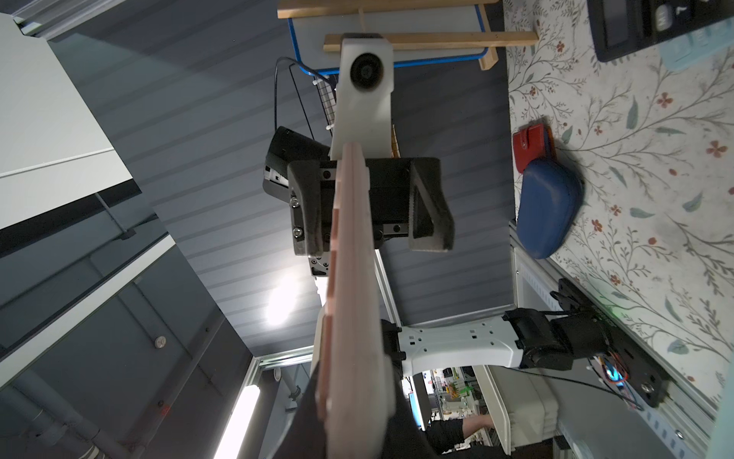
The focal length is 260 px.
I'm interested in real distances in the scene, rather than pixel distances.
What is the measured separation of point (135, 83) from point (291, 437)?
2.575 feet

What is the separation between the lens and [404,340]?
0.47m

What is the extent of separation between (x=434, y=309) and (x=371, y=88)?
0.77 m

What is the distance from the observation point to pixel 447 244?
0.14 metres

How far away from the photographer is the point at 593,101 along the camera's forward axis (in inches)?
13.13

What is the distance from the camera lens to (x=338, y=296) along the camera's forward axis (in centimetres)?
8.3

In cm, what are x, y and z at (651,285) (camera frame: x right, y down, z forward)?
(37.0, 7.1, 32.1)

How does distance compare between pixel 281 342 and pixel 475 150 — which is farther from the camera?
pixel 281 342

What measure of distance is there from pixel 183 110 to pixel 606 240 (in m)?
0.84

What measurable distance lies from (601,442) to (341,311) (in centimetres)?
75.8

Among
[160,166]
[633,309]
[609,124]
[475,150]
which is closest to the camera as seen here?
[609,124]

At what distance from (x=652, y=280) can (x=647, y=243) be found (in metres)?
0.04

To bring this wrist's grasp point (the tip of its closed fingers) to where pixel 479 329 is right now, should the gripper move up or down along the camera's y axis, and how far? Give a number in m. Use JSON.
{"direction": "down", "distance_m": 0.121}

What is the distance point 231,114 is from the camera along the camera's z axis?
23.51 inches

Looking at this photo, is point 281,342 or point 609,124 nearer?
point 609,124

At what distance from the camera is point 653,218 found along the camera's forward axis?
0.30 meters

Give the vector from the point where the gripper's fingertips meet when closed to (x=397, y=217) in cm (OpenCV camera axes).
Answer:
(3.2, -5.6, 11.1)

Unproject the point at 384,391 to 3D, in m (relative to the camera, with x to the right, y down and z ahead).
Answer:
(0.008, 0.041, 0.068)

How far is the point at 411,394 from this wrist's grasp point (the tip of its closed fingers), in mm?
1106

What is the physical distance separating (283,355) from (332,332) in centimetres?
98.1

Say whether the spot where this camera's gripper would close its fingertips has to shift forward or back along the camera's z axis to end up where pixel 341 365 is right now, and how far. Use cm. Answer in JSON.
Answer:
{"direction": "back", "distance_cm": 2.7}

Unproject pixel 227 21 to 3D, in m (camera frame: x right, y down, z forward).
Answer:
(-0.262, -0.387, 0.526)

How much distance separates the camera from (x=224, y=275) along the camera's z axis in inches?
31.40

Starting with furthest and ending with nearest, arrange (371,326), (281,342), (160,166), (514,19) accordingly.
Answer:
(281,342) > (160,166) > (514,19) > (371,326)

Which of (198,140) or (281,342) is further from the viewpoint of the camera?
(281,342)

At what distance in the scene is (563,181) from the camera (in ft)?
1.27

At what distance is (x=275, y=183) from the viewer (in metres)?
0.27
